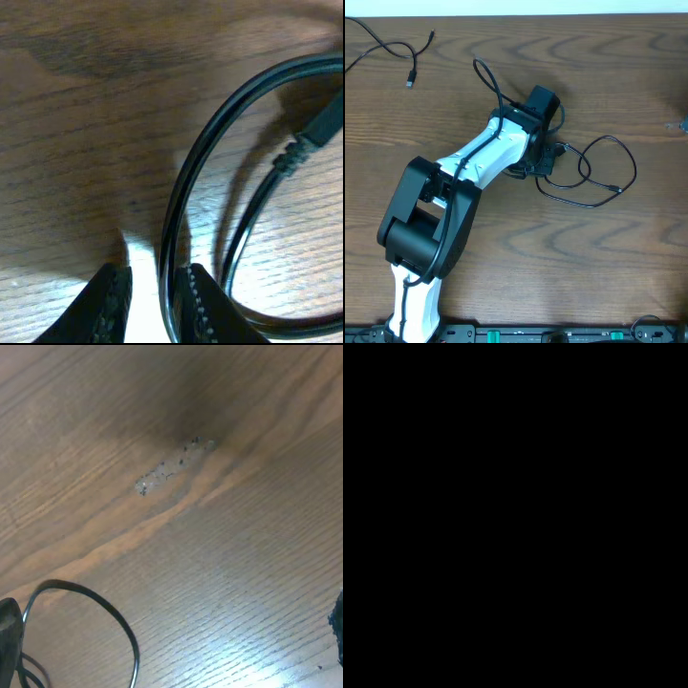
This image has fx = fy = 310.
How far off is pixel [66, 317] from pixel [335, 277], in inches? About 3.8 inches
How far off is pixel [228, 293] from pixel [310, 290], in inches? About 1.3 inches
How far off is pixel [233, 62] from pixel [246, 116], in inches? About 0.6 inches
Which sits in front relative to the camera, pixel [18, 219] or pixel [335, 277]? Pixel [18, 219]
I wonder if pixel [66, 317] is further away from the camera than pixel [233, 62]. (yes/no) No
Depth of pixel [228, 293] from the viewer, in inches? About 4.1 inches
